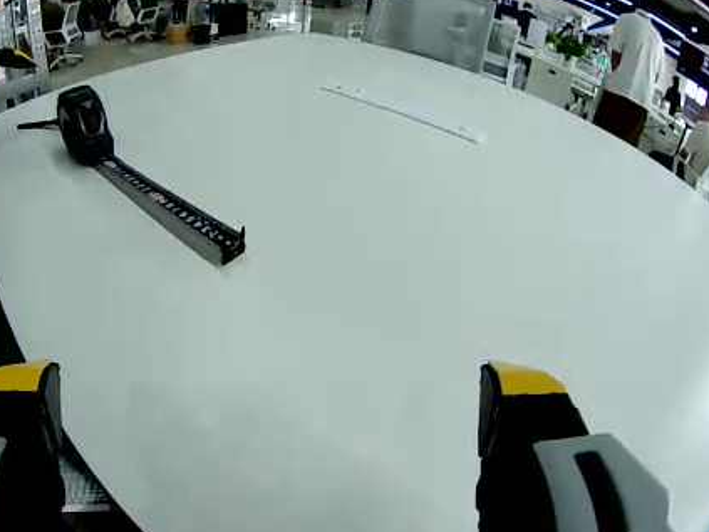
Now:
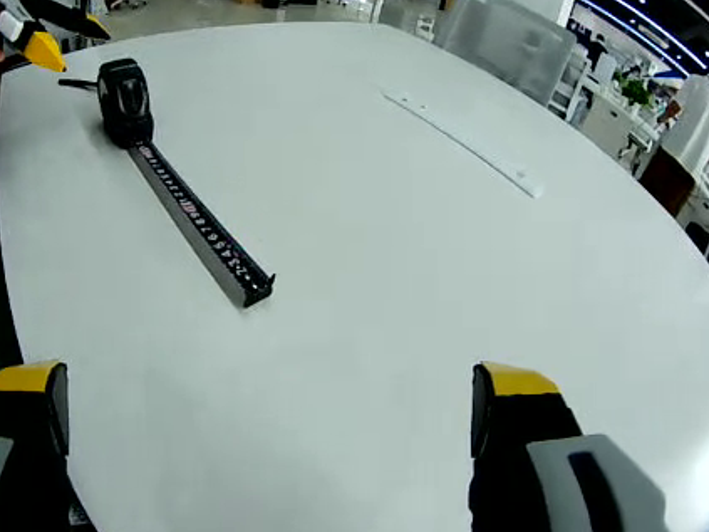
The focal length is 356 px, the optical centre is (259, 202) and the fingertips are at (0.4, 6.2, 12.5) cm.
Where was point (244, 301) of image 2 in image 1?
[221, 259]
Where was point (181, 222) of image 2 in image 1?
[152, 210]
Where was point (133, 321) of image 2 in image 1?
[121, 298]
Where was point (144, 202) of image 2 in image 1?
[115, 204]
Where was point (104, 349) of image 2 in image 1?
[97, 337]
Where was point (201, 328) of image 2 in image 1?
[183, 295]
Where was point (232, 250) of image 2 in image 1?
[202, 220]
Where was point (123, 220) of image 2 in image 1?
[99, 221]
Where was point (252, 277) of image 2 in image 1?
[224, 236]
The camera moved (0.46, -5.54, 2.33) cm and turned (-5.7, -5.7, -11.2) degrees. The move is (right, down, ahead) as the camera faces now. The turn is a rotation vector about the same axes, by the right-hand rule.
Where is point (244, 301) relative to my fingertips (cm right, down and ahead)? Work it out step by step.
In image 1: (221, 259)
Lens distortion: small
With the camera's turn undone = (221, 259) rotated by (5.7, 5.7, 11.2) degrees = (250, 218)
Shift in y = 218 - 301 = -83 px
Pixels from centre = 218 - 202 = 16 px
Depth = (focal length * move down - pixels from centre * move ahead) / shift = (356 * (-5.54) - 16 * 2.33) / (-83) = (-1972.24 - 37.28) / (-83) = -2009.52 / (-83) = 24.2 cm
Right of the camera ~ -1.1 cm
Down from the camera ~ 6.9 cm
From the fingertips = (right, down, depth) - fingertips = (-1.1, 6.9, 24.2) - (0.4, 6.2, 12.5) = (-1.5, 0.7, 11.7) cm
Between the fingers? no
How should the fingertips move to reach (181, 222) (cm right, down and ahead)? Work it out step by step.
In image 1: (152, 210)
Lens distortion: small
With the camera's turn undone = (152, 210) rotated by (5.7, 5.7, 11.2) degrees = (193, 158)
Shift in y = 158 - 222 = -64 px
Pixels from centre = 158 - 202 = -44 px
Depth = (focal length * move down - pixels from centre * move ahead) / shift = (356 * (-5.54) - (-44) * 2.33) / (-64) = (-1972.24 - (-102.52)) / (-64) = -1869.72 / (-64) = 29.2 cm
Right of the camera = (x - centre x) * depth / focal length = (181 - 259) * 29.2 / 356 = -6.4 cm
Down from the camera = (y - centre y) * depth / focal length = (222 - 202) * 29.2 / 356 = 1.6 cm
From the fingertips = (right, down, depth) - fingertips = (-6.4, 1.6, 29.2) - (0.4, 6.2, 12.5) = (-6.8, -4.6, 16.7) cm
Between the fingers? no
